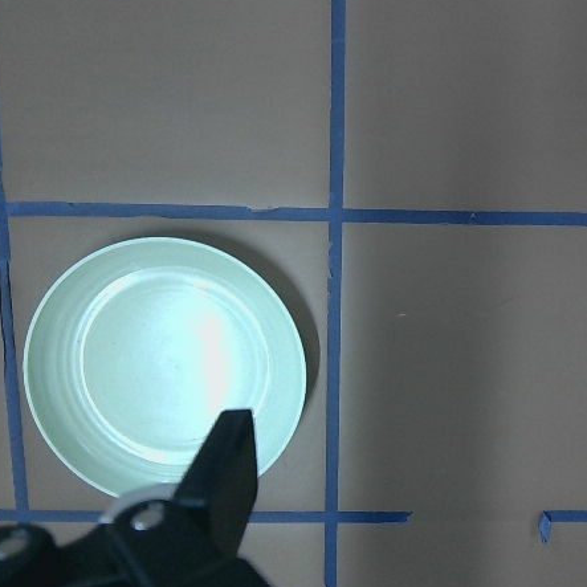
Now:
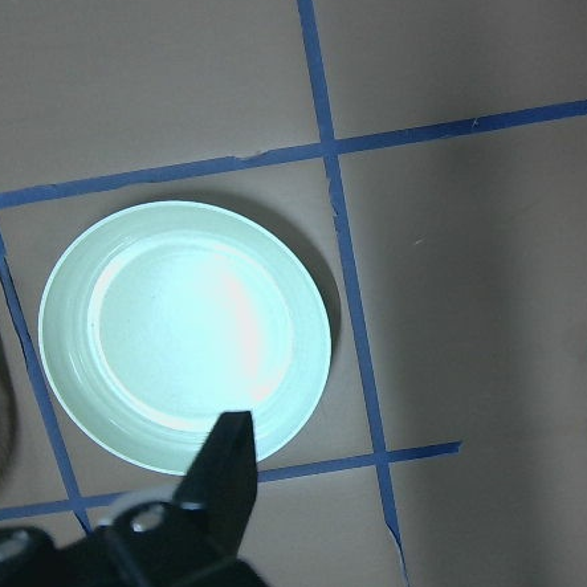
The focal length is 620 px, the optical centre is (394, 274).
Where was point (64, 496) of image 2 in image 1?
[12, 505]
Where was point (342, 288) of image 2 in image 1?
[324, 345]
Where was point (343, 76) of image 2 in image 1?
[361, 153]
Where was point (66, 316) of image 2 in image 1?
[56, 328]
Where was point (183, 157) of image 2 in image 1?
[199, 199]
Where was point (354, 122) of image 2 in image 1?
[363, 195]
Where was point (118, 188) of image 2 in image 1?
[131, 217]
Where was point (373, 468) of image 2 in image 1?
[321, 525]
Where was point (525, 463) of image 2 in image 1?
[468, 543]
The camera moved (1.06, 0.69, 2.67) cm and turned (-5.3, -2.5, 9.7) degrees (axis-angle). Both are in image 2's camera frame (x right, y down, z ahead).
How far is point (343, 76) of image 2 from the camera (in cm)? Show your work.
Same point in image 1: (361, 153)
Lens distortion: small
Corrected for the turn = (361, 153) rotated by (5.3, 2.5, -9.7) degrees = (362, 98)
Disparity in y = 98 − 76 = 22 px
Pixels from centre = 98 − 274 = -176 px
Depth = (focal length × move down − pixels from centre × move ahead) ÷ disparity = (620 × 0.69 − (-176) × 2.67) ÷ 22 = (427.8 − (-469.92)) ÷ 22 = 897.72 ÷ 22 = 40.8 cm
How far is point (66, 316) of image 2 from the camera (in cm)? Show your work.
Same point in image 1: (56, 328)
Lens distortion: small
Corrected for the turn = (56, 328) rotated by (5.3, 2.5, -9.7) degrees = (101, 322)
Disparity in x = 101 − 66 = 35 px
Pixels from centre = 101 − 394 = -293 px
Depth = (focal length × move right − pixels from centre × move ahead) ÷ disparity = (620 × 1.06 − (-293) × 2.67) ÷ 35 = (657.2 − (-782.31)) ÷ 35 = 1439.51 ÷ 35 = 41.1 cm
